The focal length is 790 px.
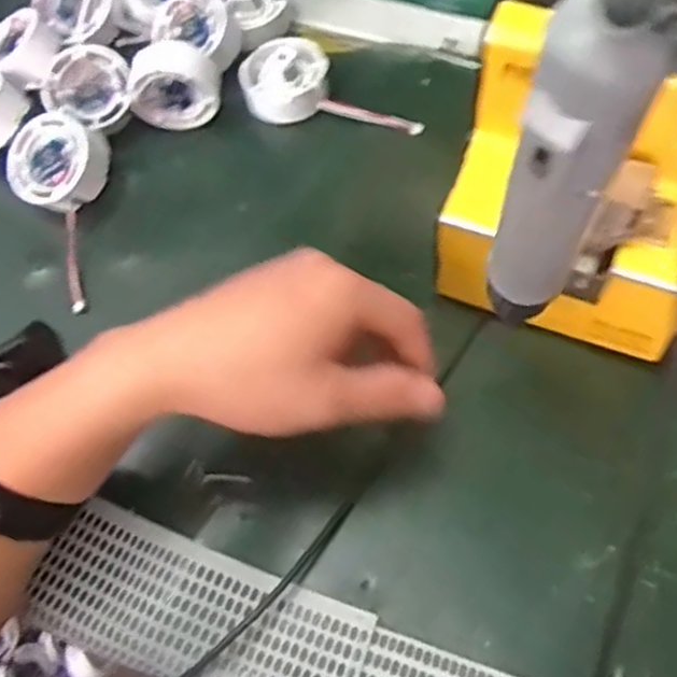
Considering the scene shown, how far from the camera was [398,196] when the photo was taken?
48.0cm

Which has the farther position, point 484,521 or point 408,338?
point 484,521

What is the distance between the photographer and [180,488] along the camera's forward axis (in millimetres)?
401

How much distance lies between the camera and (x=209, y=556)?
389mm

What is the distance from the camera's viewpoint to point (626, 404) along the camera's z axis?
412mm

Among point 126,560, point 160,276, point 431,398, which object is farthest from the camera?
point 160,276

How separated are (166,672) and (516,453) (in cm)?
19.9

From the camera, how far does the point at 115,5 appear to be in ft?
1.77

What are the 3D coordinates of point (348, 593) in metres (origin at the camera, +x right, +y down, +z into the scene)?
(0.005, 0.118, 0.377)

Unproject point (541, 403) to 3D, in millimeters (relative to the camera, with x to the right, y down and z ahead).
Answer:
(109, 34, 424)

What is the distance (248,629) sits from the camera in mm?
369

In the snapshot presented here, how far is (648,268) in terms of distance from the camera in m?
0.36

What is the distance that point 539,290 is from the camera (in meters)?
0.32

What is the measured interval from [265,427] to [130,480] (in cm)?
10.8

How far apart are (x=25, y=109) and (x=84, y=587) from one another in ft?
0.97

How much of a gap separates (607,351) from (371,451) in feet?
0.45

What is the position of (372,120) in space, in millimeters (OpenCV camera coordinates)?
(23, -144, 509)

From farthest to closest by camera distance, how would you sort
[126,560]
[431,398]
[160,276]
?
[160,276]
[126,560]
[431,398]

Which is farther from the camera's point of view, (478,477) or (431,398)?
(478,477)

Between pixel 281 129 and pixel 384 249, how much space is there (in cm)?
12.1

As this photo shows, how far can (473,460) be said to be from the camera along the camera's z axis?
0.42 metres

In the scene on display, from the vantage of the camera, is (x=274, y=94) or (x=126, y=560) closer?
(x=126, y=560)

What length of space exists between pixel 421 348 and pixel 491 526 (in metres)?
0.10
